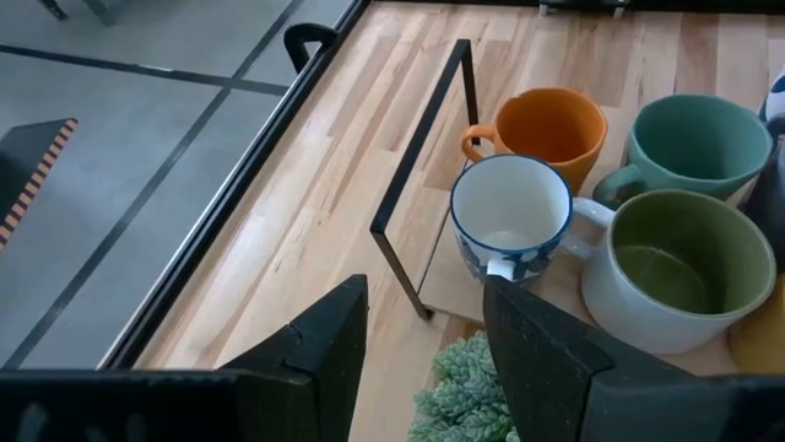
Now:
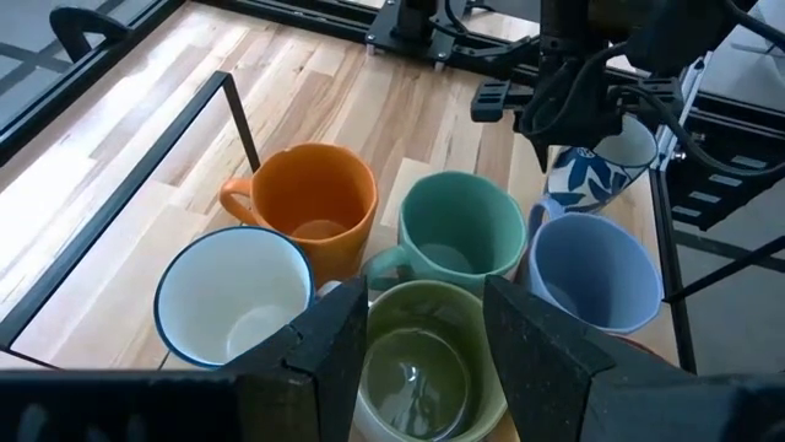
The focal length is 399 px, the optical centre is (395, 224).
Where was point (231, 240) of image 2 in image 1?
[498, 164]
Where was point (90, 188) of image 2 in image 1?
[332, 159]
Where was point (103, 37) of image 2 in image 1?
[320, 43]
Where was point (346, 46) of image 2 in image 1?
[517, 12]
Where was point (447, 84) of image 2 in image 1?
[628, 28]
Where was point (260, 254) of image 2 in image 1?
[516, 177]
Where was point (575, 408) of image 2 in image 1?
on the gripper
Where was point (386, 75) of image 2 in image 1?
[562, 32]
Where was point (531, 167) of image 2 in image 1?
[742, 97]
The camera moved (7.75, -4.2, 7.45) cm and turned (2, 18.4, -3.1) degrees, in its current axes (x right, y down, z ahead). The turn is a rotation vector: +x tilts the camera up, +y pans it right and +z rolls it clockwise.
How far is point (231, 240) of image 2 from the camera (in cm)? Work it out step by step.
Match in image 1: (498, 164)
Lens distortion: small
Corrected for the turn = (498, 164) rotated by (-2, -18.4, 3.1) degrees = (370, 182)
Disparity in x = 370 - 231 = 139 px
Pixels from centre = 370 - 395 = -25 px
Depth = (focal length * move right - pixels from centre * move ahead) / disparity = (399 * 7.75 - (-25) * 7.45) / 139 = (3092.25 - (-186.25)) / 139 = 3278.5 / 139 = 23.6 cm
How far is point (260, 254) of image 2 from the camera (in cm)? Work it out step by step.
Match in image 1: (516, 177)
Lens distortion: small
Corrected for the turn = (516, 177) rotated by (-2, -18.4, 3.1) degrees = (386, 196)
Disparity in x = 386 - 260 = 126 px
Pixels from centre = 386 - 395 = -9 px
Depth = (focal length * move right - pixels from centre * move ahead) / disparity = (399 * 7.75 - (-9) * 7.45) / 126 = (3092.25 - (-67.05)) / 126 = 3159.3 / 126 = 25.1 cm
